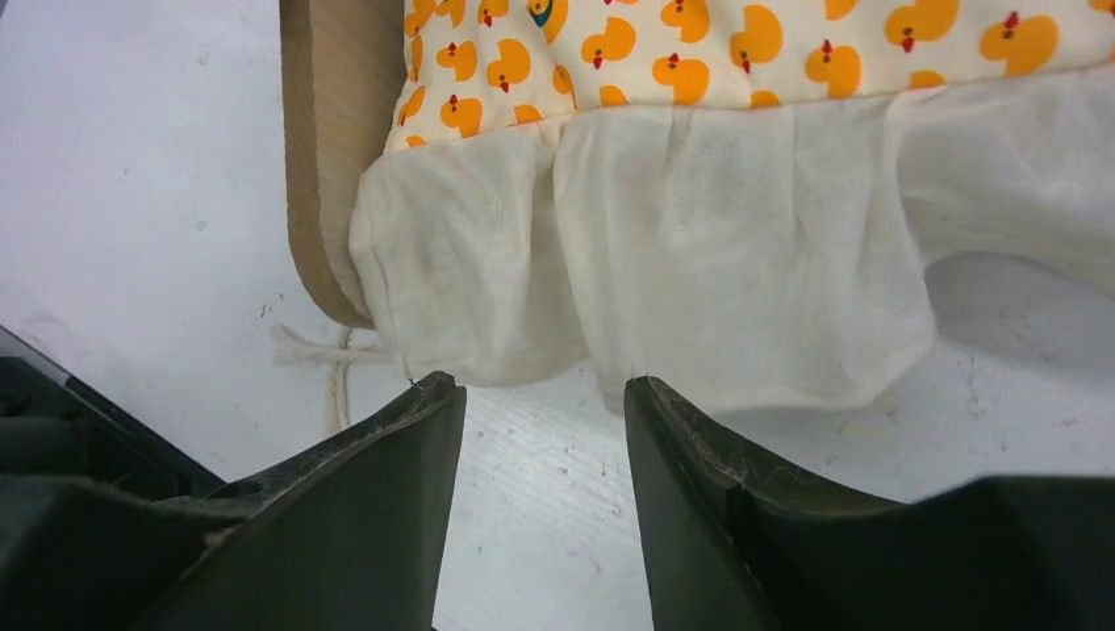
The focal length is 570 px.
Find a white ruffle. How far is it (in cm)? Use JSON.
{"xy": [694, 246], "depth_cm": 16.1}
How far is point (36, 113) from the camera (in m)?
0.45
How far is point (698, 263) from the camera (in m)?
0.16
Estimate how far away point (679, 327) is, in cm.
16.8
